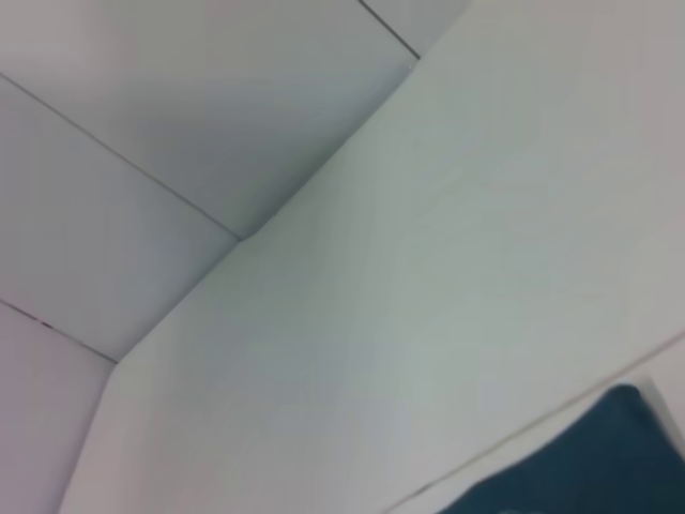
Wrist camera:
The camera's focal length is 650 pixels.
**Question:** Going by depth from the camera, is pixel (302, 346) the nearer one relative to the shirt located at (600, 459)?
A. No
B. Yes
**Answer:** A

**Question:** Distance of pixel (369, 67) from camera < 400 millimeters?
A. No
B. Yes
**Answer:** A

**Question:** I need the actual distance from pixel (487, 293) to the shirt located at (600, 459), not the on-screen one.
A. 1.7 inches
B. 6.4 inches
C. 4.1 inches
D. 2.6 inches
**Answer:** B

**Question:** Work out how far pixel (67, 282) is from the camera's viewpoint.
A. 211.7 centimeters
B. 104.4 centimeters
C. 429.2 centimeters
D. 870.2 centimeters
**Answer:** B

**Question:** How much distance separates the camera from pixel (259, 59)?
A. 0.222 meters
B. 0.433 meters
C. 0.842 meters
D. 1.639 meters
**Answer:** C

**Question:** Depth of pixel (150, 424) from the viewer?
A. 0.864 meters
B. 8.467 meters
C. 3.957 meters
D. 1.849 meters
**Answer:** A

